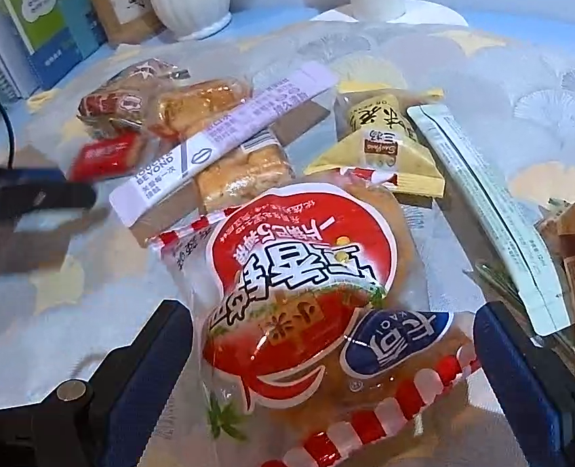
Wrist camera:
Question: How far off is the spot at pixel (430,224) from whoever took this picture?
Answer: 18.9 centimeters

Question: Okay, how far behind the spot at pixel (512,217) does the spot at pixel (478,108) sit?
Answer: 7.8 centimeters

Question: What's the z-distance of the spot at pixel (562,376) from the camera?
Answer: 7.3 centimeters

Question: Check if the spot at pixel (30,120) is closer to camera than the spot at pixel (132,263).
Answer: no

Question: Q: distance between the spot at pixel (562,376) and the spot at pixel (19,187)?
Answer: 23.4 centimeters

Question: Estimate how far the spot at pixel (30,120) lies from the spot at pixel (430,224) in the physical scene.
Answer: 44.1 centimeters

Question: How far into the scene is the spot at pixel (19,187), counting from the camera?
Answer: 18.4 centimeters

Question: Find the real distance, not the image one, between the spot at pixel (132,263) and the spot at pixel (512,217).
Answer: 19.2 centimeters

